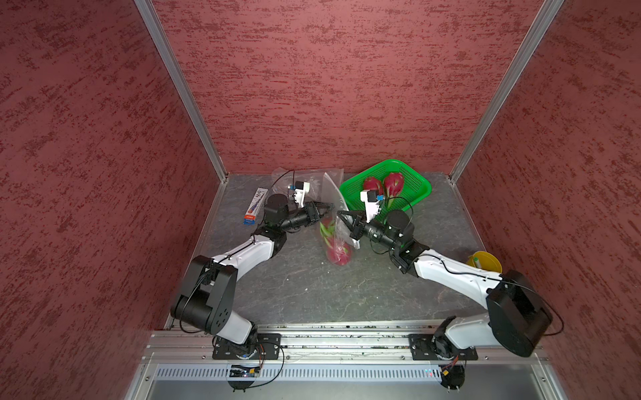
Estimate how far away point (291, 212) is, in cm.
72.7
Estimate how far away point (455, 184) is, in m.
1.271
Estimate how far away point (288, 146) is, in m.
1.129
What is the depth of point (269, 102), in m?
0.955
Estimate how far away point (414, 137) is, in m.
1.088
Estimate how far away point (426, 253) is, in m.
0.607
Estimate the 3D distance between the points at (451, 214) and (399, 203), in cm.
23.3
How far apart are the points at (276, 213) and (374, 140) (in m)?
0.635
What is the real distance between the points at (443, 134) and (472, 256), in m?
0.542
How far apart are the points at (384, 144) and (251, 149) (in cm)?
62.2
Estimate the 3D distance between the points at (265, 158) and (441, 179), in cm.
89.4
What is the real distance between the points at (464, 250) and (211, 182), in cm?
116.8
